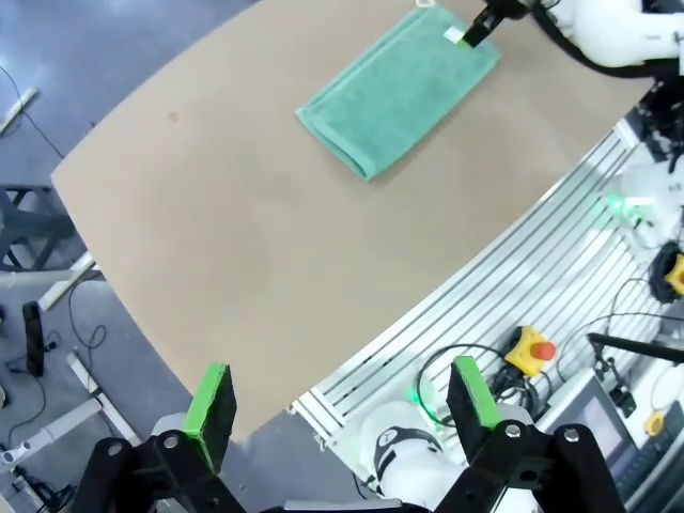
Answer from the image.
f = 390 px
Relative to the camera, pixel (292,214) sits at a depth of 59.3 cm.
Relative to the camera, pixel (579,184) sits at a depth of 75.8 cm.
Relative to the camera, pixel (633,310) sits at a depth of 76.9 cm.
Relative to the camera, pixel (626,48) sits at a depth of 34.4 cm.
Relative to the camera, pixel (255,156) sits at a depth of 59.0 cm.
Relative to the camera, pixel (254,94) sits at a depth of 58.9 cm.
